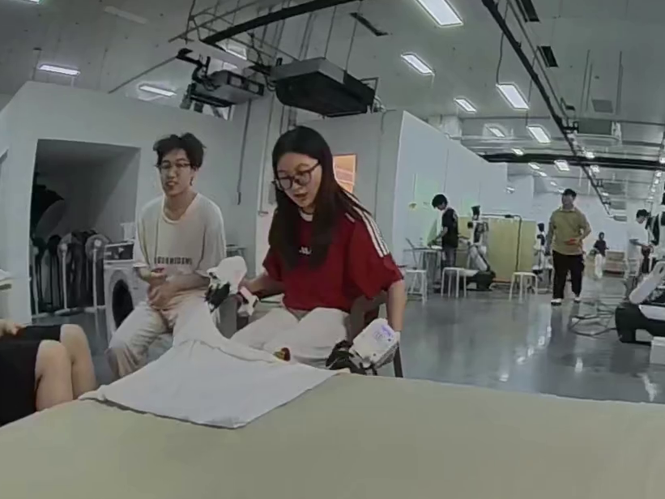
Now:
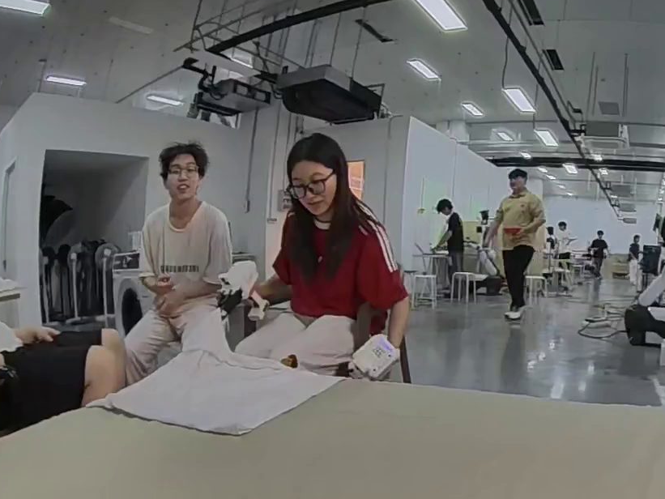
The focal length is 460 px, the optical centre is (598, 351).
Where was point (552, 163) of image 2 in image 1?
[544, 159]
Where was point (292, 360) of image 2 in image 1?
[285, 354]
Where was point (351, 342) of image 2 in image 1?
[344, 334]
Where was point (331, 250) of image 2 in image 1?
[315, 242]
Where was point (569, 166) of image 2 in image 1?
[561, 163]
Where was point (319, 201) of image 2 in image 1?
[305, 192]
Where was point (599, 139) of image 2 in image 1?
[592, 137]
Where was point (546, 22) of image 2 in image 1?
[542, 19]
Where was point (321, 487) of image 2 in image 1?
[319, 481]
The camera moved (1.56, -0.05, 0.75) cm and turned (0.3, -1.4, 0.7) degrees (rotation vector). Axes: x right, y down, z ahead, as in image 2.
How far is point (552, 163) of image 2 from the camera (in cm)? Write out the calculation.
Match in image 1: (544, 159)
Lens distortion: too large to triangulate
Depth ~ 718.5 cm
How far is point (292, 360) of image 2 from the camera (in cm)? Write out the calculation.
Match in image 1: (285, 354)
Lens distortion: too large to triangulate
Depth ~ 117.2 cm
